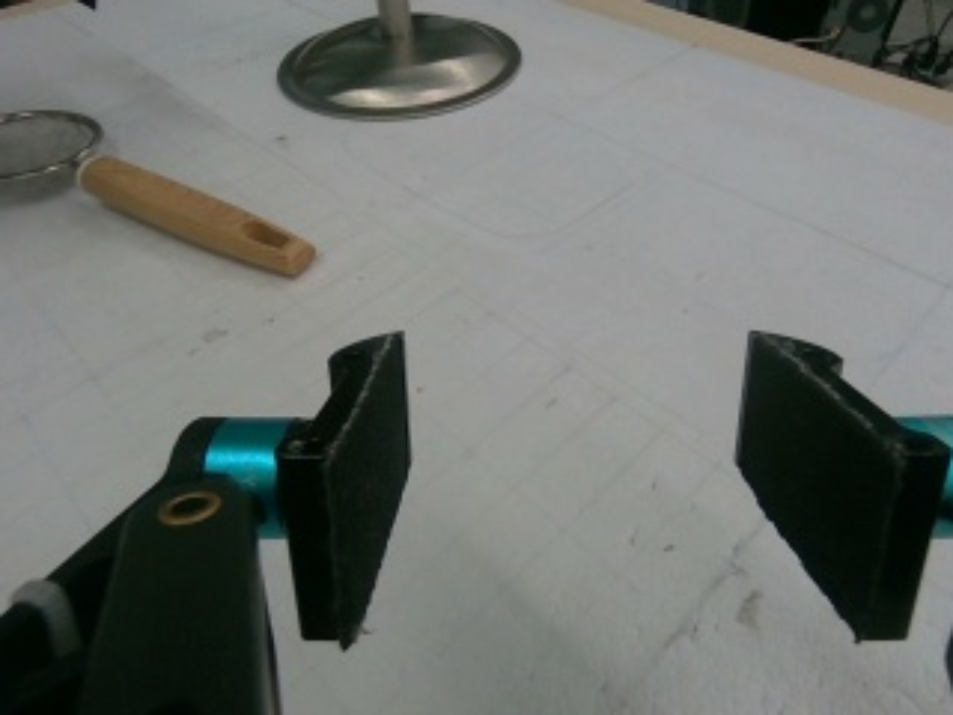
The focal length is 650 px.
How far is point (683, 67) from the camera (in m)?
0.39
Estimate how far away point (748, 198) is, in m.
0.29
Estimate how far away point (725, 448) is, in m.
0.20
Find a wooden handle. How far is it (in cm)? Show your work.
Location: (144, 195)
Opposite edges: (186, 240), (206, 193)
Span in pixels = √((206 - 186)² + (240 - 193)²) = 51 px
Real span ≈ 2.1 cm
Distance = focal length × real span / span in pixels = 650 × 2.1 / 51 = 26.8 cm
